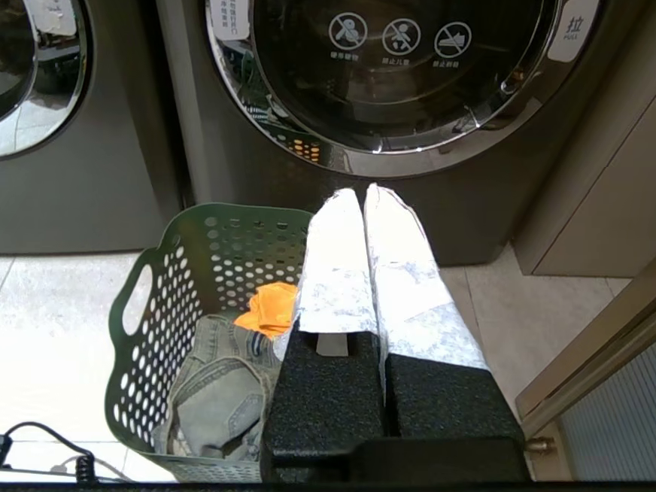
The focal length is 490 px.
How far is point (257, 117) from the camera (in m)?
0.766
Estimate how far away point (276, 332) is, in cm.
84.7
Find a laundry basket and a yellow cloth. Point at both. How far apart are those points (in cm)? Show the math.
Laundry basket: at (231, 250), depth ≈ 85.9 cm
Yellow cloth: at (268, 317), depth ≈ 85.2 cm
Gap in the image plane ≈ 13.6 cm
Depth gap = 85.9 − 85.2 = 0.7 cm
Distance = √(gap in the image plane² + depth gap²) = √(13.6² + 0.7²) = 13.6 cm
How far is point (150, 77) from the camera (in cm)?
77.3
